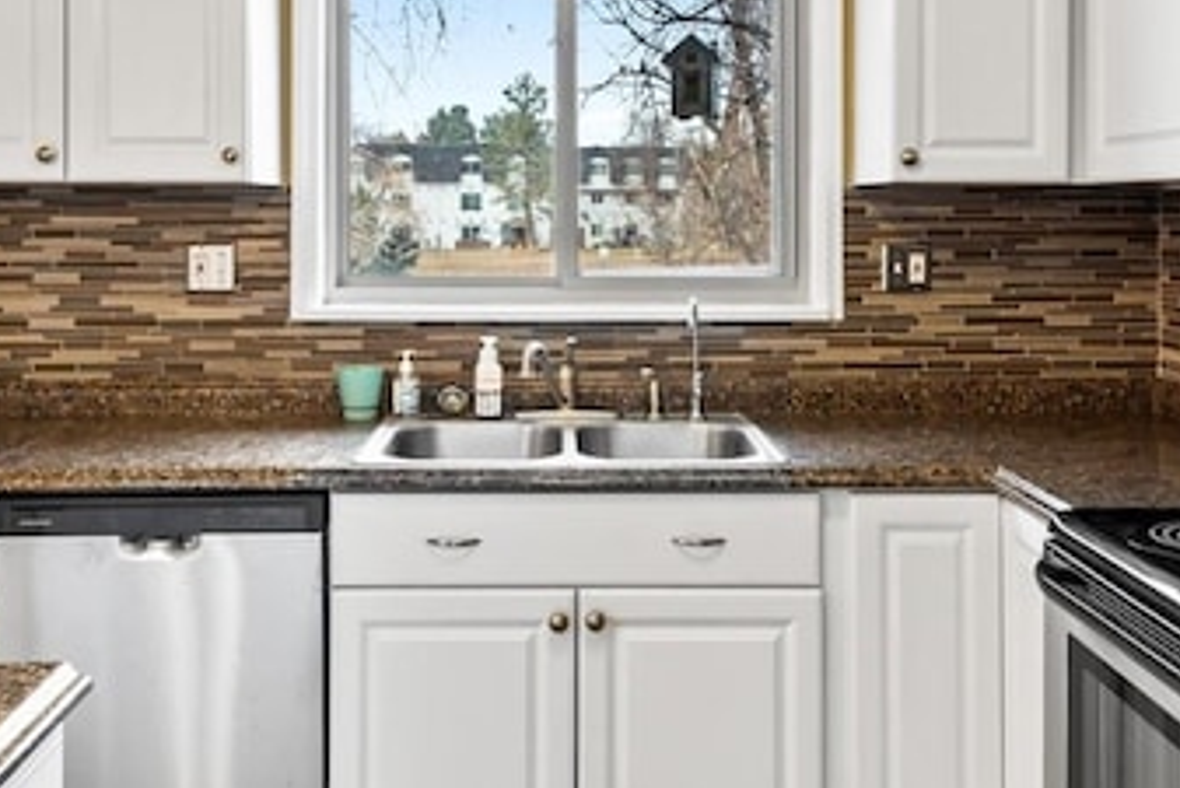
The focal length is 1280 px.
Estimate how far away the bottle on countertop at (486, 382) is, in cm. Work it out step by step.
Edges: (488, 335), (488, 419)
Actual size ≈ 18.6 cm
Size in the image = 419 - 335 = 84 px
Distance from the camera = focal length × actual size / size in the image = 1280 × 18.6 / 84 = 283.4 cm
